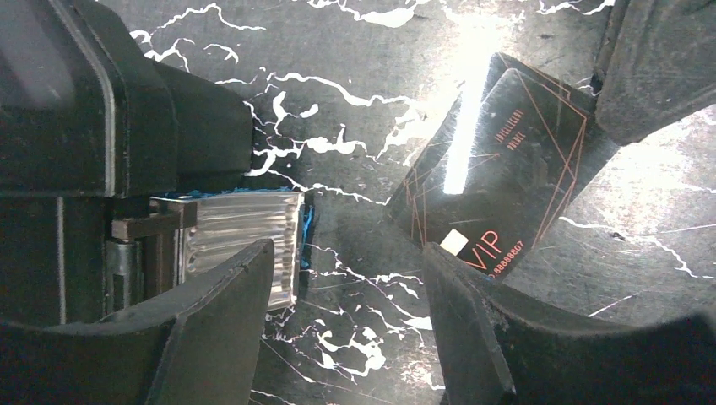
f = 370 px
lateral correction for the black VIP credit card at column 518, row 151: Right
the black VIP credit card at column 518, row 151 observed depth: 157mm
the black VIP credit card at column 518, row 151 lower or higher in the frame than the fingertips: Higher
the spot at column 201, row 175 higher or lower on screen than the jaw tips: Higher
